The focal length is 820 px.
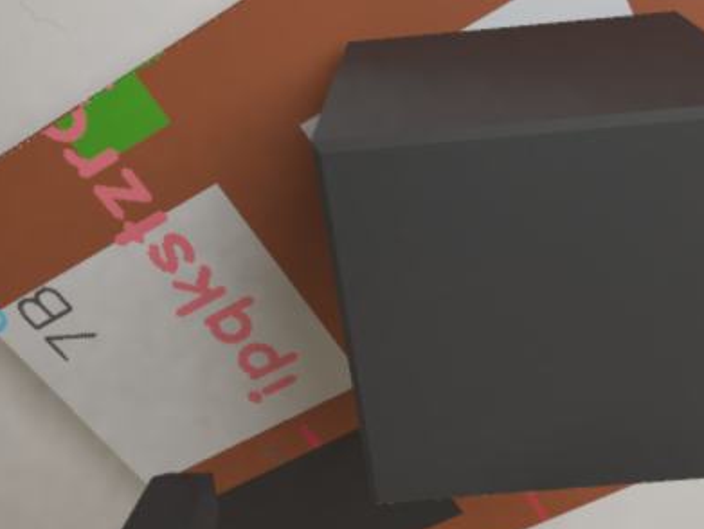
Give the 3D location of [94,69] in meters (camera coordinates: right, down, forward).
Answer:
(-0.054, -0.041, 0.184)

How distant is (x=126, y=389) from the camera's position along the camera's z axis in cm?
19.7

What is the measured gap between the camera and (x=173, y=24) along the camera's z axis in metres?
0.178

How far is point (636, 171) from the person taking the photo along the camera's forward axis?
3.97 inches

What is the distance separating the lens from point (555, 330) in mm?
112

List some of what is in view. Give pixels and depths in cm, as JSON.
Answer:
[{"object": "book", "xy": [218, 211], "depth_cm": 17.5}, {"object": "cube", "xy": [555, 252], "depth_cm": 10.7}]

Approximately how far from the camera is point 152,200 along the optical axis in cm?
17.5

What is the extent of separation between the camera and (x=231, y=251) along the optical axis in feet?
0.587

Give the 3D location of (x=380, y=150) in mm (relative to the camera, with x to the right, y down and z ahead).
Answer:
(4, -14, 102)

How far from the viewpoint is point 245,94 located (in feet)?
0.536

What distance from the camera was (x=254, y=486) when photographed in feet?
0.684
